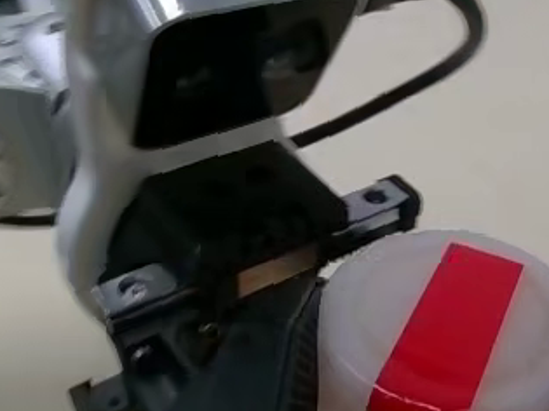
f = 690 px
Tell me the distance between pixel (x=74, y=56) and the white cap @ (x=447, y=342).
approx. 9.7 centimetres
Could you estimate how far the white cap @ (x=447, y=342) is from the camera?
approx. 8.5 centimetres
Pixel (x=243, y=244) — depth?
approx. 14.8 centimetres
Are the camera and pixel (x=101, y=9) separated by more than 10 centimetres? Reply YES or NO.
YES
